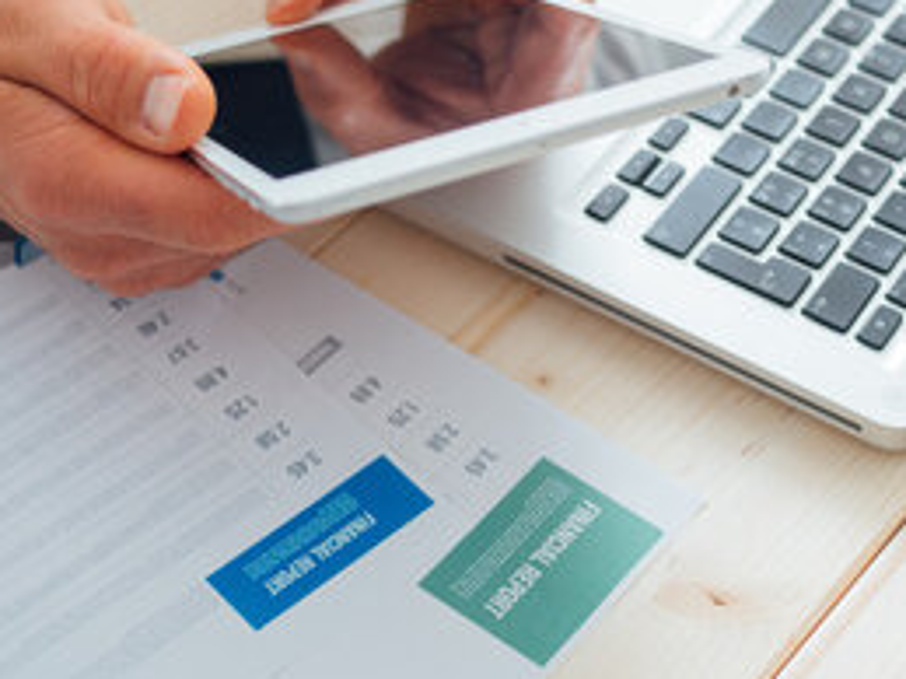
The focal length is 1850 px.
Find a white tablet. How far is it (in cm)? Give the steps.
Position in the image: (435, 89)
Edge pixels: (204, 138), (757, 54)
Apparent size = sqrt((757 - 204)^2 + (138 - 54)^2) = 559 px
Physical size ≈ 18.8 cm
Depth = focal length * physical size / apparent size = 1850 * 18.8 / 559 = 62.2 cm
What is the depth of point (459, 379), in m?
0.650
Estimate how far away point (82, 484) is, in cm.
62.0
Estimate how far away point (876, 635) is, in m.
0.592
